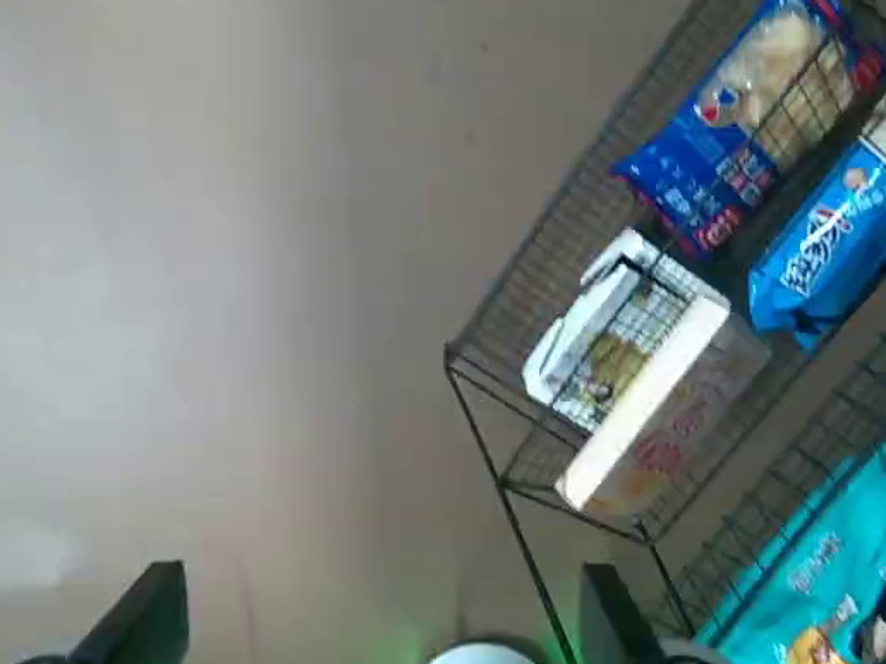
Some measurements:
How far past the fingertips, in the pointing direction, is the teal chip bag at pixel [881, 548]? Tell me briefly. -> Looks like 0.060m.
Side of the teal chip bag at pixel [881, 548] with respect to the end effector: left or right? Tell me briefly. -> Going by the photo, right.
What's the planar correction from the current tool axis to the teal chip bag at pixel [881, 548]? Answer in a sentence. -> It's 0.159m right and 0.022m down.
